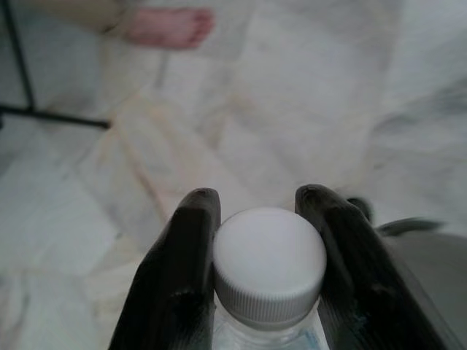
### Looking at the picture, what's the actual width of the white screw cap? In cm, please.
2.5 cm.

